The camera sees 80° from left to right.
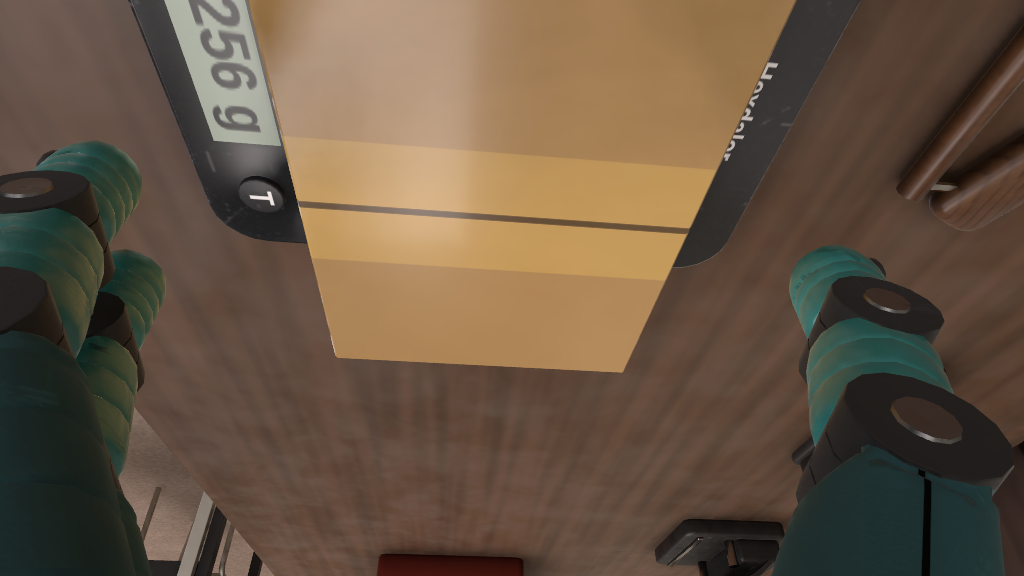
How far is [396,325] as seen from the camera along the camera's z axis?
0.211m

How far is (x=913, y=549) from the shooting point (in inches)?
2.40

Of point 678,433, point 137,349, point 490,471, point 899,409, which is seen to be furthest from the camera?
point 490,471

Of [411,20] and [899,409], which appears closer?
[899,409]

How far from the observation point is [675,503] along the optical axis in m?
0.577

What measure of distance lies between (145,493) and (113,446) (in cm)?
365.2

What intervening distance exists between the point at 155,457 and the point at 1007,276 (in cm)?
314.9

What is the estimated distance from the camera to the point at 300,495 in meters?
0.563

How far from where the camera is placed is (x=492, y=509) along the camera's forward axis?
0.592 m

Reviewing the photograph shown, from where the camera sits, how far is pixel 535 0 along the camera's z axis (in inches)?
4.80

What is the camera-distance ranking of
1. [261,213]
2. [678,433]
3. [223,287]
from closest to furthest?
[261,213] < [223,287] < [678,433]

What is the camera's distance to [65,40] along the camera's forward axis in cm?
21.2

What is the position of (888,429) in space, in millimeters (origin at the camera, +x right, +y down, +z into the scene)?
(48, 18, 78)

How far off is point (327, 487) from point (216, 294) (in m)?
0.283

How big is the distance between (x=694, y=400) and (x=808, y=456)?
4.96 inches

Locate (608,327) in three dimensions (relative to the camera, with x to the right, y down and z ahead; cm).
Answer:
(3.3, 1.4, 21.2)

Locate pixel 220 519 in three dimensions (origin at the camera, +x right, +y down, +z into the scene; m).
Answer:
(-1.034, 0.821, 2.165)

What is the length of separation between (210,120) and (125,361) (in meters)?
0.141

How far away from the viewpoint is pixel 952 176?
0.851ft

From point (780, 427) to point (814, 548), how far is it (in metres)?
0.424

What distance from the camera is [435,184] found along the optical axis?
0.526 feet

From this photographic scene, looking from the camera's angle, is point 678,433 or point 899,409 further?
point 678,433

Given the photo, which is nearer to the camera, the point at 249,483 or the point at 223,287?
the point at 223,287
